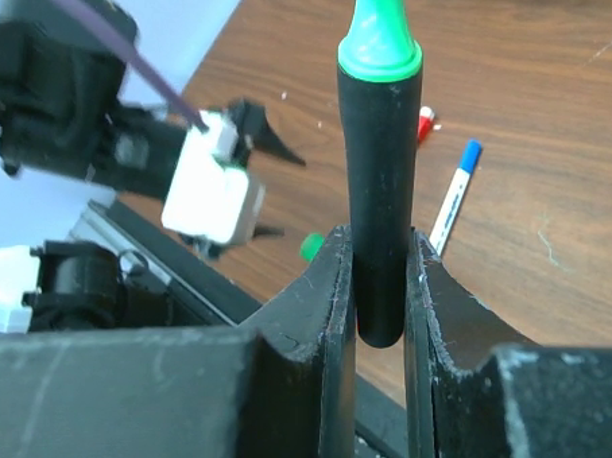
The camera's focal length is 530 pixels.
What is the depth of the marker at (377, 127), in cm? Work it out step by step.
Actual span ≈ 1.5 cm
Edges: (343, 127), (417, 127)
Apparent span = 417 - 343 = 74 px
Distance from the camera = focal length × actual span / apparent span = 530 × 1.5 / 74 = 10.7 cm
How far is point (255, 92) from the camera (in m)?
0.687
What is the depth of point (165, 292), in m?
0.581
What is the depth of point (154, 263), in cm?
64.1
